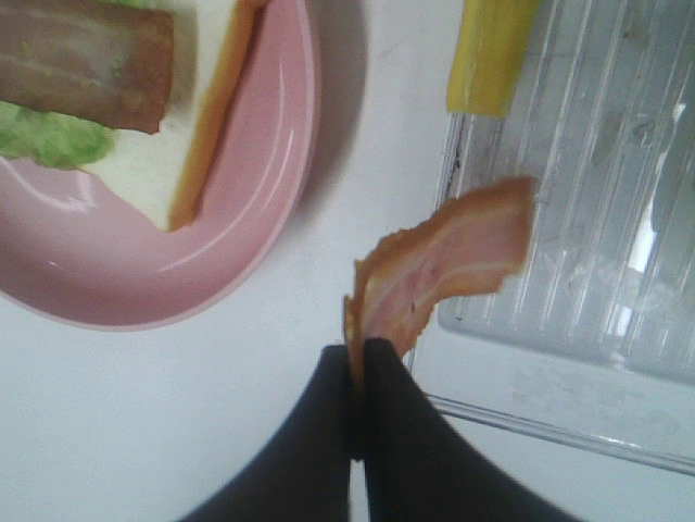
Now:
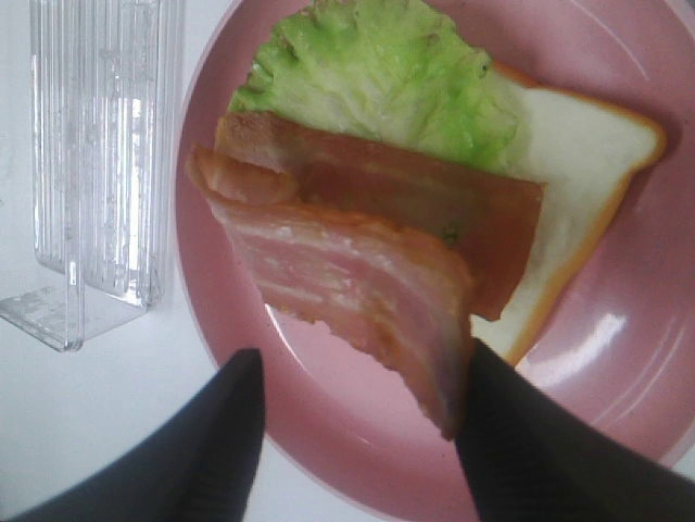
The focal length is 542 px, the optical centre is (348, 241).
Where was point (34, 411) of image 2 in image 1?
out of view
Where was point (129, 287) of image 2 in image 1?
out of view
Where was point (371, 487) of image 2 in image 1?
[98, 310]
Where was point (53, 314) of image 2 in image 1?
out of view
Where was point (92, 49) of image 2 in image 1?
out of view
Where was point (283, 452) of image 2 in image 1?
[13, 300]
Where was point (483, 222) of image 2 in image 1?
[135, 51]
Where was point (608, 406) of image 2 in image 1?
[264, 199]
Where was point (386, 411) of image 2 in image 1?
[108, 250]
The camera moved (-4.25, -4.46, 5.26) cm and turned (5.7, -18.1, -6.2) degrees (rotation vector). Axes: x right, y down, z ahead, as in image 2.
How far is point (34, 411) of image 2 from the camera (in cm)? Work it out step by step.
In image 1: out of view, so can't triangulate
Depth ≈ 39.5 cm
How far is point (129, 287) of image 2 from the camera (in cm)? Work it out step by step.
In image 1: out of view, so can't triangulate
Depth ≈ 30.6 cm
